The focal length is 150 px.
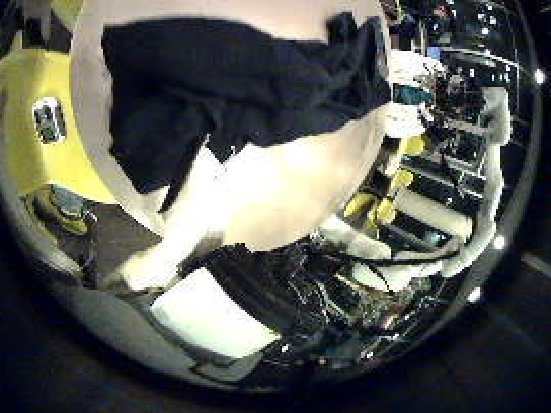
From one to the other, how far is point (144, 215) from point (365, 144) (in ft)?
1.968

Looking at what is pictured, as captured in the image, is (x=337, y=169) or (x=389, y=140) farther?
(x=389, y=140)

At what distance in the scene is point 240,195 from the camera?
273 mm

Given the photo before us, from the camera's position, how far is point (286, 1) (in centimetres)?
7.9

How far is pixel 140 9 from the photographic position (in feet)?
0.078

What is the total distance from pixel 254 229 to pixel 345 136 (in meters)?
0.313

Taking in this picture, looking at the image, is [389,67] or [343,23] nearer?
[343,23]

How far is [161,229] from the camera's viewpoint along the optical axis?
0.782 ft

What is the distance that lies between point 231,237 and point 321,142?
274mm

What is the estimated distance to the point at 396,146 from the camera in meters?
2.398

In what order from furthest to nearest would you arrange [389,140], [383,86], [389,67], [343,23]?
[389,140] → [389,67] → [383,86] → [343,23]

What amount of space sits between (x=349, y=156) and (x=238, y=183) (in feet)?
1.111

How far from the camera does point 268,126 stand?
0.605ft

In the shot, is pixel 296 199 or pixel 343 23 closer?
pixel 343 23

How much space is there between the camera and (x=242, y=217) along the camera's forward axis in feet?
1.028

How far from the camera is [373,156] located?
22.07 inches

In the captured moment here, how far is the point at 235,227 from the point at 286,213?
124mm

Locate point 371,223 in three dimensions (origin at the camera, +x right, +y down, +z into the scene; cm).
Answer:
(157.8, 45.4, 257.4)

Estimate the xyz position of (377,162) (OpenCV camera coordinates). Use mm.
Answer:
(2117, -649, 2852)

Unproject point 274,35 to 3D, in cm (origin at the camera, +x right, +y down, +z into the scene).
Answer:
(0.4, -22.4, 11.7)

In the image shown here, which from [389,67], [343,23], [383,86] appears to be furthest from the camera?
[389,67]

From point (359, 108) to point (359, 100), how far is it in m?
0.019

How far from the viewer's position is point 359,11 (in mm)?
133
